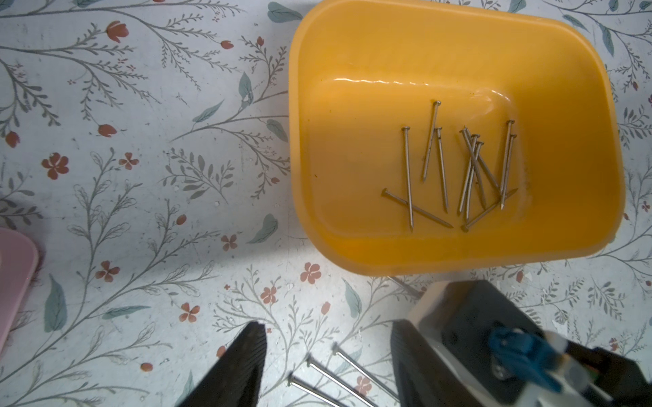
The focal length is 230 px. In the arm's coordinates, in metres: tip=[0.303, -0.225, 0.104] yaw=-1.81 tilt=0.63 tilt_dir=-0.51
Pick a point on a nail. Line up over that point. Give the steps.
Nail: at (435, 105)
Spot straight below the gripper: (304, 285)
Offset right in the picture ~ 0.122 m
Offset up in the picture ~ 0.151 m
Picture right, in the arm's axes = (cos(yaw), sin(yaw)) = (cos(-1.81), sin(-1.81)) = (-0.237, -0.972)
Picture up, in the arm's axes = (-sin(yaw), cos(yaw)) = (0.972, -0.237)
Move = offset right * picture right + offset up * picture up = 0.122 * (-0.237, -0.972) + 0.151 * (0.972, -0.237) = (0.118, -0.154) m
New position = tip + move = (0.303, -0.225) + (0.118, -0.154) = (0.421, -0.379) m
Length of the move = sqrt(0.118**2 + (-0.154)**2) = 0.194 m
Lined up before moving (within 0.02 m)? 0.194 >= 0.02, so no
